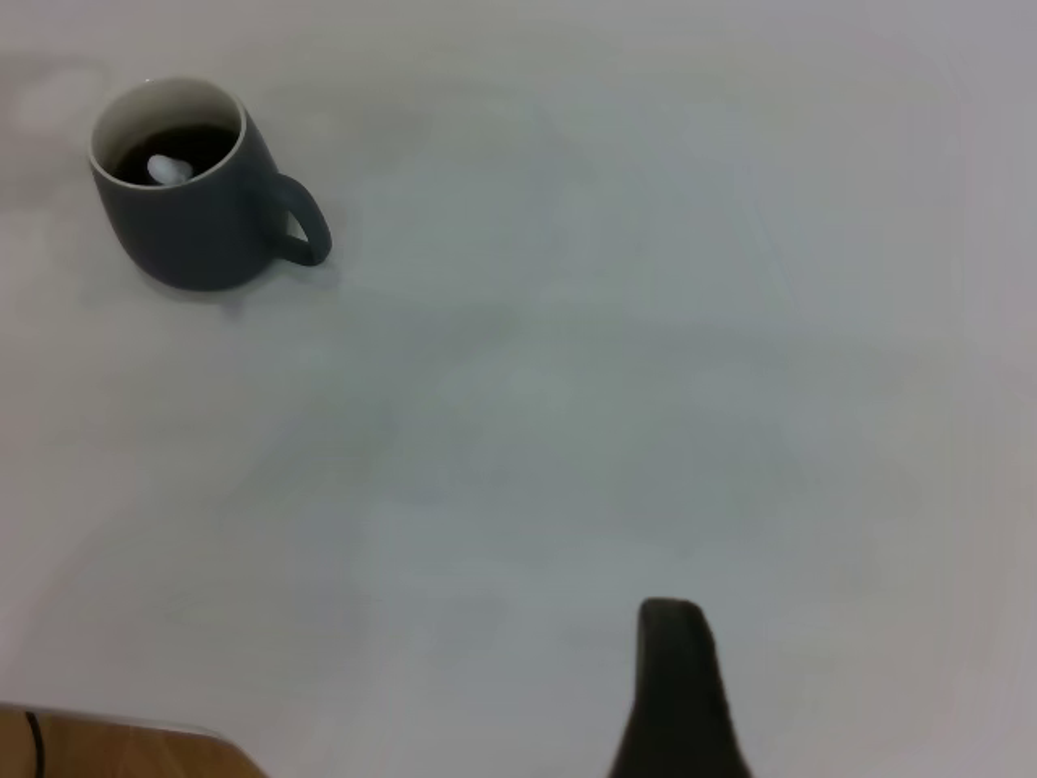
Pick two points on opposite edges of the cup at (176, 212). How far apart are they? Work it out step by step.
Actual span ≈ 9.6 cm
Edge pixels: (127, 250), (266, 145)
Apparent span = √((266 - 127)² + (250 - 145)²) = 174 px
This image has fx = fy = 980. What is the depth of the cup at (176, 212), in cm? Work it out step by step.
Depth = focal length · actual span / apparent span = 980 · 9.6 / 174 = 54.1 cm
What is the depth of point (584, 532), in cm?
49.4
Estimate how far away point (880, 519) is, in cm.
49.8
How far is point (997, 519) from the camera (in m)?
0.497
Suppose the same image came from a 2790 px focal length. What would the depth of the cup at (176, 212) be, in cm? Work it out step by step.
Depth = focal length · actual span / apparent span = 2790 · 9.6 / 174 = 153.9 cm
